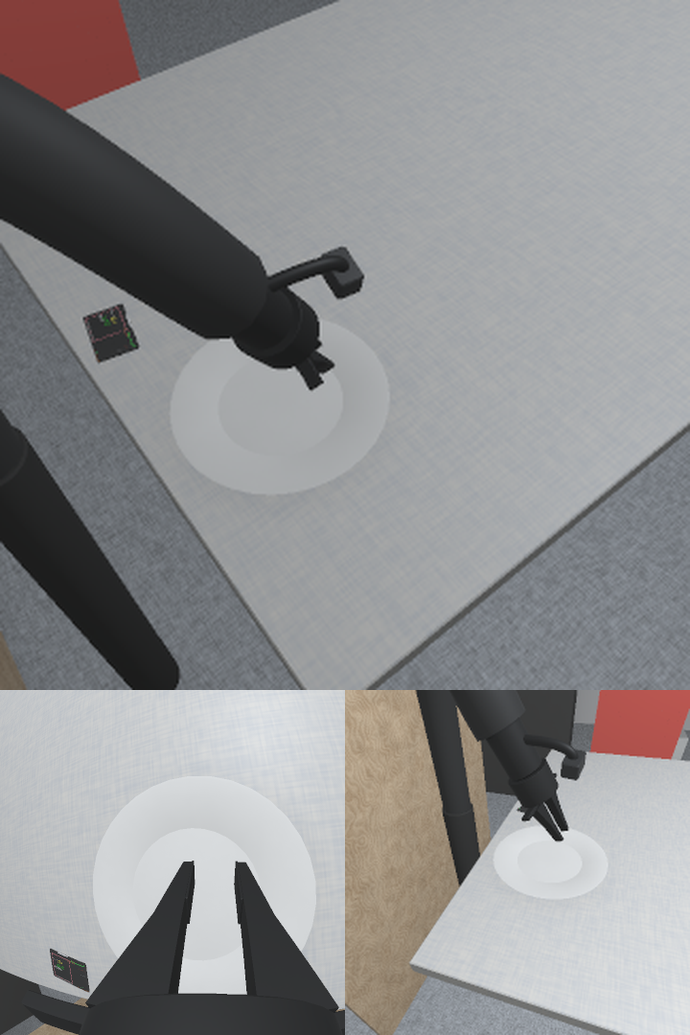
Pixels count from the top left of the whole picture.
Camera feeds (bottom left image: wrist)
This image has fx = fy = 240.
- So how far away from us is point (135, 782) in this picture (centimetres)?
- About 28.0 cm from the camera.
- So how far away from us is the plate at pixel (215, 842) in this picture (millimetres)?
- Roughly 242 mm.
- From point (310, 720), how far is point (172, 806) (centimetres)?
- Roughly 18.1 cm in a straight line.
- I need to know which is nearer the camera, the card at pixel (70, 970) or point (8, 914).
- The card at pixel (70, 970), by the look of it.
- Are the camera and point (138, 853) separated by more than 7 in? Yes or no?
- Yes.
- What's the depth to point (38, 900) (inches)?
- 14.3 in from the camera.
